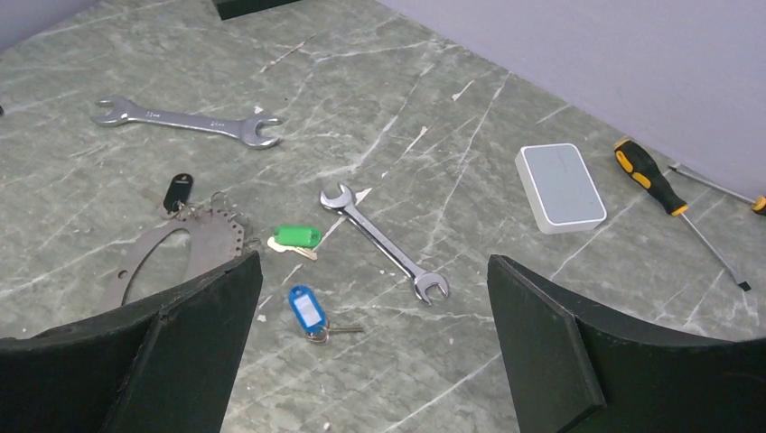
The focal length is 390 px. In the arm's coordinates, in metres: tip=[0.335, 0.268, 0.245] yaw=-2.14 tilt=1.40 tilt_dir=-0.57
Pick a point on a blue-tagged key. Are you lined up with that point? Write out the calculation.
Blue-tagged key: at (307, 307)
Spot straight below the gripper: (374, 365)
Gap right in the image: about -0.064 m
Gap up in the image: about 0.050 m
Image right, in the arm's axes = (cos(yaw), sin(yaw)) = (cos(-2.14), sin(-2.14)) = (-0.539, -0.842)
Image up, in the arm's axes = (-sin(yaw), cos(yaw)) = (0.842, -0.539)
Move = gap right * image right + gap up * image up = -0.064 * (-0.539, -0.842) + 0.050 * (0.842, -0.539) = (0.077, 0.027) m
New position = tip + move = (0.335, 0.268) + (0.077, 0.027) = (0.412, 0.295) m
Length of the move = sqrt(0.077^2 + 0.027^2) = 0.082 m
Lined up (within 0.02 m)? 0.082 >= 0.02, so no
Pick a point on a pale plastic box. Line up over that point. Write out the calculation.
Pale plastic box: at (561, 187)
Spot straight below the gripper: (374, 365)
Gap right in the image: about 0.201 m
Gap up in the image: about 0.183 m
Image right, in the arm's axes = (cos(yaw), sin(yaw)) = (cos(-2.14), sin(-2.14)) = (-0.539, -0.842)
Image up, in the arm's axes = (-sin(yaw), cos(yaw)) = (0.842, -0.539)
Move = gap right * image right + gap up * image up = 0.201 * (-0.539, -0.842) + 0.183 * (0.842, -0.539) = (0.046, -0.268) m
New position = tip + move = (0.335, 0.268) + (0.046, -0.268) = (0.381, 0.000) m
Length of the move = sqrt(0.046^2 + (-0.268)^2) = 0.272 m
Lined up before moving (within 0.02 m)? 0.272 >= 0.02, so no
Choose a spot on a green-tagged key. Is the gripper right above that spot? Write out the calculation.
Green-tagged key: at (297, 236)
Spot straight below the gripper: (374, 365)
Gap right in the image: about -0.082 m
Gap up in the image: about 0.122 m
Image right, in the arm's axes = (cos(yaw), sin(yaw)) = (cos(-2.14), sin(-2.14)) = (-0.539, -0.842)
Image up, in the arm's axes = (-sin(yaw), cos(yaw)) = (0.842, -0.539)
Move = gap right * image right + gap up * image up = -0.082 * (-0.539, -0.842) + 0.122 * (0.842, -0.539) = (0.147, 0.003) m
New position = tip + move = (0.335, 0.268) + (0.147, 0.003) = (0.482, 0.271) m
Length of the move = sqrt(0.147^2 + 0.003^2) = 0.147 m
Lined up (within 0.02 m)? 0.147 >= 0.02, so no
